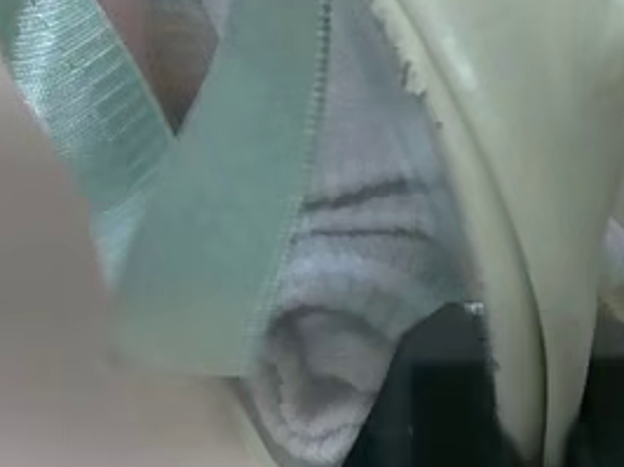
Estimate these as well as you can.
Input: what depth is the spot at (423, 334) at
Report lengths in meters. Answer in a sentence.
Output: Seen from the camera, the spot at (423, 334) lies at a depth of 0.08 meters.
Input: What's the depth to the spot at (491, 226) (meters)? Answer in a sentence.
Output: The depth of the spot at (491, 226) is 0.07 meters.
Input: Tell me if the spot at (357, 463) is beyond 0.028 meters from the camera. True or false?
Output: True
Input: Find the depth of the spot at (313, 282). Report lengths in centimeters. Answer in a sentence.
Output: From the lens, the spot at (313, 282) is about 12 centimeters away.
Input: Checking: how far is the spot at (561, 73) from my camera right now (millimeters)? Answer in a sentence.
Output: The spot at (561, 73) has a depth from the camera of 71 millimeters.
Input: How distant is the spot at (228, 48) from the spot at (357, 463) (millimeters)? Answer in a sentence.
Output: A straight line from the spot at (357, 463) to the spot at (228, 48) would be 69 millimeters long.
